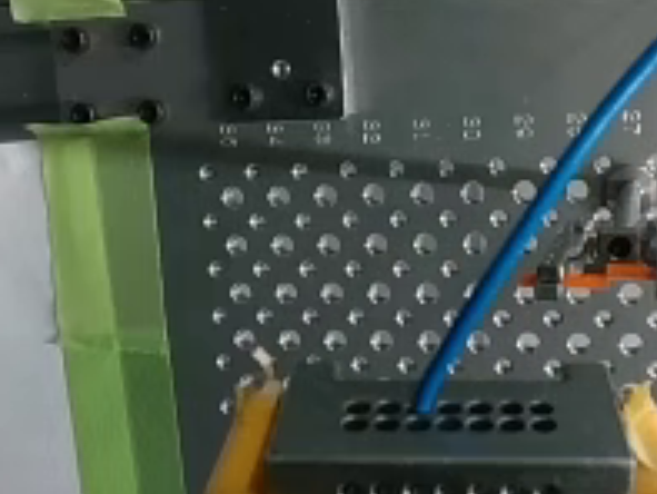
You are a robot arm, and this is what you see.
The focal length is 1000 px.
depth at the spot at pixel <508, 55>: 14.7 inches
the spot at pixel <331, 78> observed depth: 15.4 inches
depth of the spot at pixel <165, 241>: 16.9 inches
farther from camera (the spot at pixel <28, 445> vs the spot at pixel <451, 141>): the spot at pixel <28, 445>
